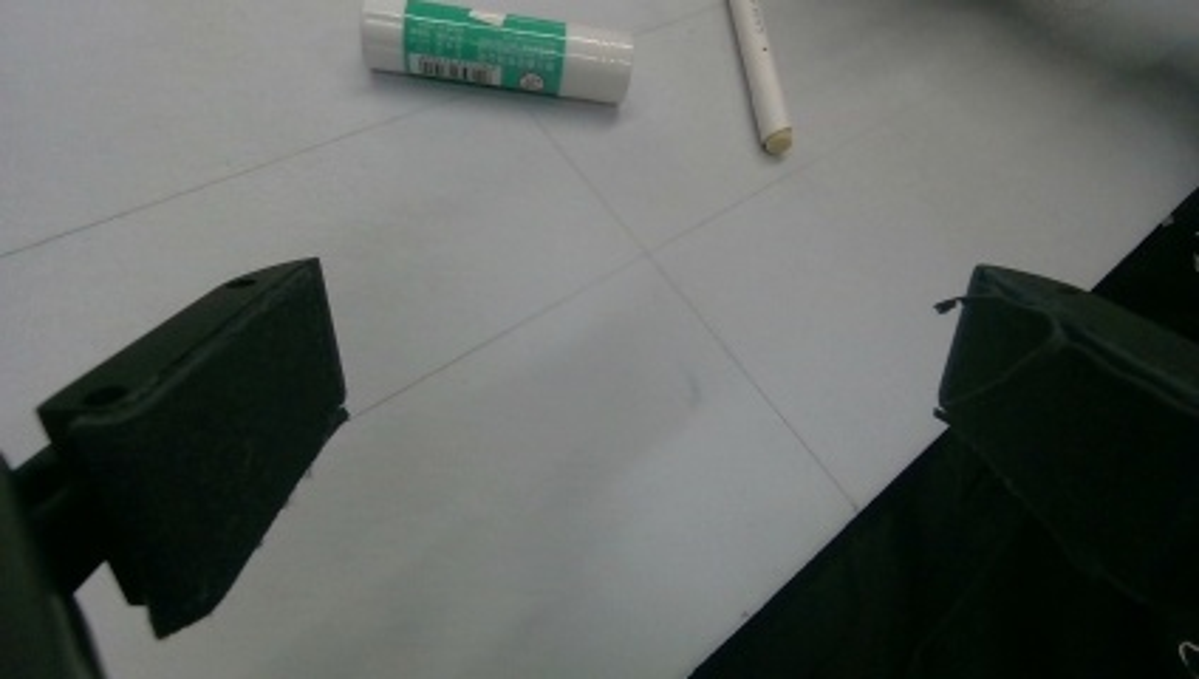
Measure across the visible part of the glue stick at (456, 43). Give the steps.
Real size ~ 9.3 cm
Endpoints: (362, 29), (628, 70)
Size in pixels = sqrt((628 - 362)**2 + (70 - 29)**2) = 269 px
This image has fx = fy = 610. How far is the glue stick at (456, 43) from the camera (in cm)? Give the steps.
Depth = focal length * real size / size in pixels = 610 * 9.3 / 269 = 21.1 cm
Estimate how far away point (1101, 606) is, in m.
0.191
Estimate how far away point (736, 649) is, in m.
0.160
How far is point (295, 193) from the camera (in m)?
0.194
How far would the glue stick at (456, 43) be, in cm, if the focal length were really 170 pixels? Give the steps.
Depth = focal length * real size / size in pixels = 170 * 9.3 / 269 = 5.9 cm
